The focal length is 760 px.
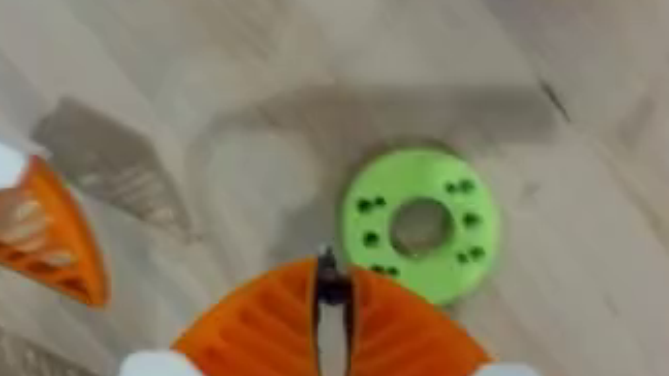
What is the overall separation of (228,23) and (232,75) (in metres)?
0.028

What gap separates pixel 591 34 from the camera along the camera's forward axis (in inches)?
16.96

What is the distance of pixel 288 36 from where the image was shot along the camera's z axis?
422mm

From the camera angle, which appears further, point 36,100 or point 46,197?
point 36,100

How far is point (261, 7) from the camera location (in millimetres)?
420

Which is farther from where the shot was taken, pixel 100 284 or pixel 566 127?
pixel 566 127

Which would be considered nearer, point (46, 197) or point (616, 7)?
point (46, 197)

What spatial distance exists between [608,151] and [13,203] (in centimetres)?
32.4

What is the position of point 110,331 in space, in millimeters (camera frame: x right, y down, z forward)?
(-133, 85, 440)

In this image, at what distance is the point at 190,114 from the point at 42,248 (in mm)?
172

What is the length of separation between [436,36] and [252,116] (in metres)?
0.111

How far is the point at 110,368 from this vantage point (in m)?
0.444

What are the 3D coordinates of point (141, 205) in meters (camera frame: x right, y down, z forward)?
(-0.111, 0.010, 0.431)

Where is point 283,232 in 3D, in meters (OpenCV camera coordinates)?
(-0.030, 0.026, 0.437)

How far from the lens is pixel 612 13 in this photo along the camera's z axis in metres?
0.430

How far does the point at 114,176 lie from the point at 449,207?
0.190 metres

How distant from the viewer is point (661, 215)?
44.7cm

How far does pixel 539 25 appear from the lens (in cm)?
42.9

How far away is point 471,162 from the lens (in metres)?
0.437

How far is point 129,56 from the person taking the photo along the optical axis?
0.420m

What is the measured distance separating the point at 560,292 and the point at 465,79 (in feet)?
0.454
